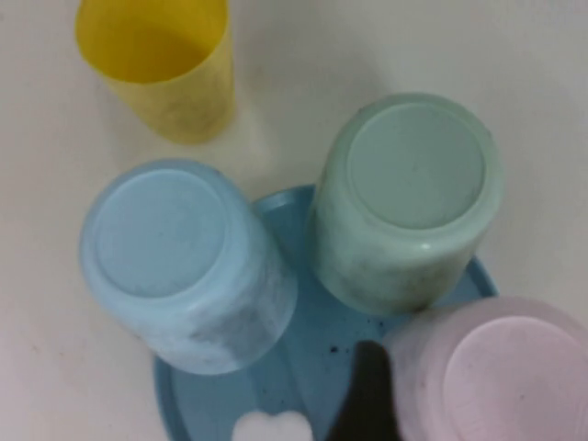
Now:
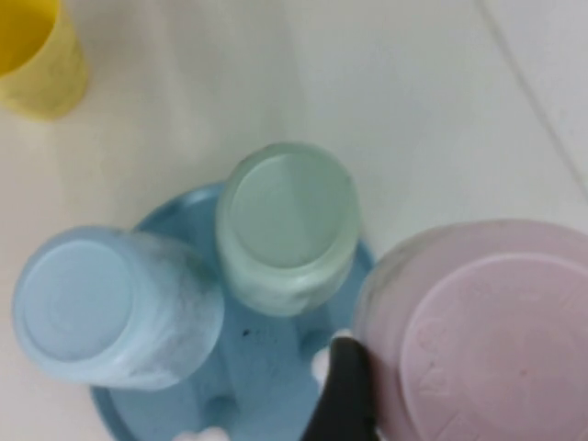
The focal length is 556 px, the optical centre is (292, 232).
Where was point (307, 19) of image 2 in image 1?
[453, 31]
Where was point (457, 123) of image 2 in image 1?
out of view
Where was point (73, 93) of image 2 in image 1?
[221, 110]
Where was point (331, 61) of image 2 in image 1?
[482, 70]
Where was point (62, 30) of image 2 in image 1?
[226, 32]
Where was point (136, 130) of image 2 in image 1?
[278, 150]
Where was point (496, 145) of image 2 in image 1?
out of view
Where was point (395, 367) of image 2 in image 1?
moved
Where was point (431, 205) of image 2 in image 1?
out of view
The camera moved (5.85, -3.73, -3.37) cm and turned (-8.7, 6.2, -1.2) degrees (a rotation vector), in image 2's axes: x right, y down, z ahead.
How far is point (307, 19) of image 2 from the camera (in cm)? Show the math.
In image 1: (453, 31)
Lens distortion: small
Corrected for the turn = (453, 31) rotated by (8.7, -6.2, 1.2) degrees = (403, -61)
Shift in x = 403 − 307 = 96 px
Pixels from centre = 403 − 292 = 111 px
Depth = (focal length × move right − pixels from centre × move ahead) ÷ shift = (556 × 5.85 − 111 × (-3.37)) ÷ 96 = (3252.6 − (-374.07)) ÷ 96 = 3626.67 ÷ 96 = 37.8 cm
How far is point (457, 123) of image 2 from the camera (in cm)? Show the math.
In image 1: out of view, so can't triangulate
Depth ≈ 38.2 cm
